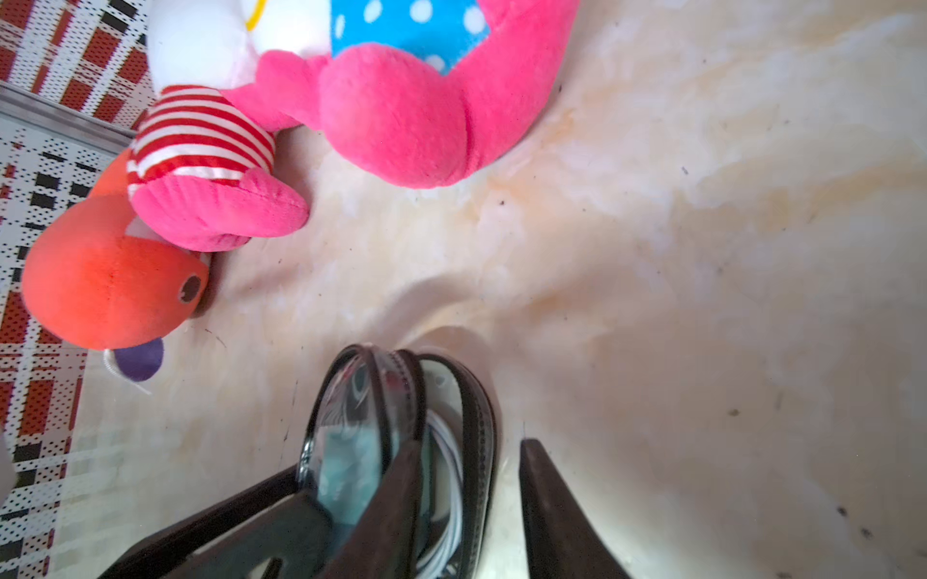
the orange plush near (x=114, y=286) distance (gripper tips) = 27 cm
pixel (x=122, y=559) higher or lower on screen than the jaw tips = lower
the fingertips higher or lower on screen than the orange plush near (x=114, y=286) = lower
